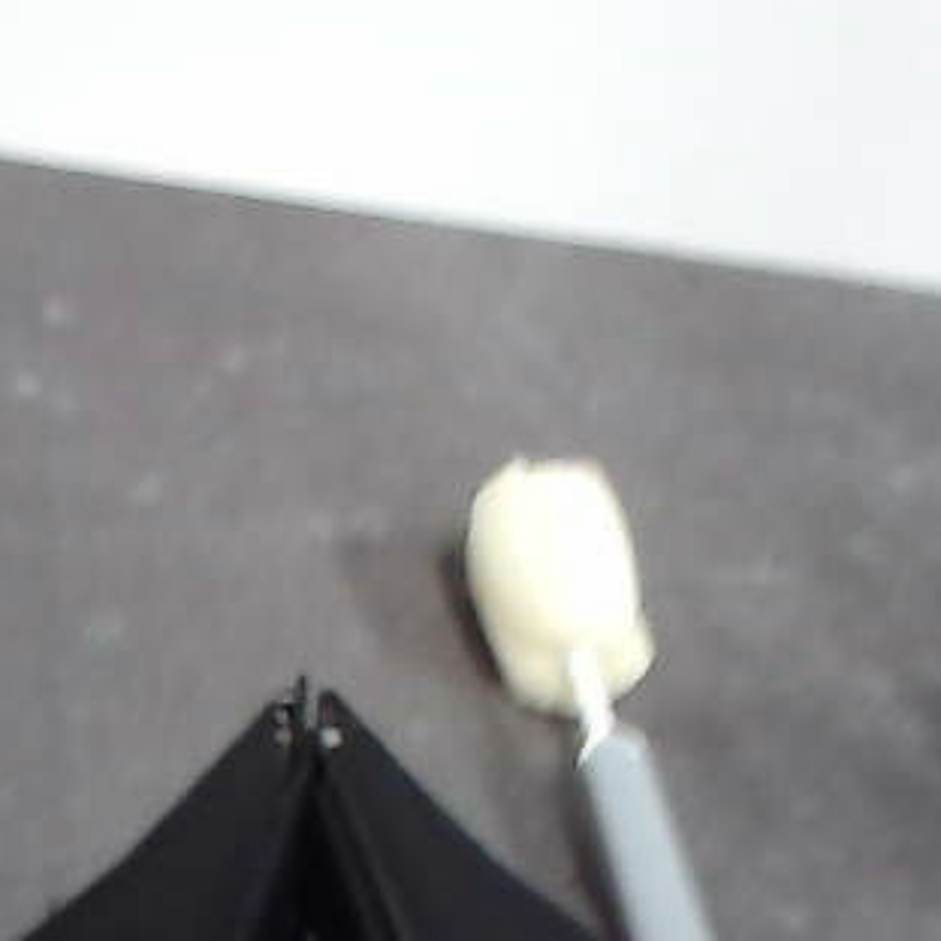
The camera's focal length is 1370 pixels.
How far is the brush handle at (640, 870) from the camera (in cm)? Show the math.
Actual size ~ 2.1 cm
Edge pixels: (614, 879), (685, 855)
Size in pixels = sqrt((685 - 614)**2 + (879 - 855)**2) = 75 px
Depth = focal length * actual size / size in pixels = 1370 * 2.1 / 75 = 38.4 cm
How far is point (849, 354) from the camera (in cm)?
82.0
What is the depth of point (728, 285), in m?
0.887
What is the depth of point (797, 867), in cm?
40.9
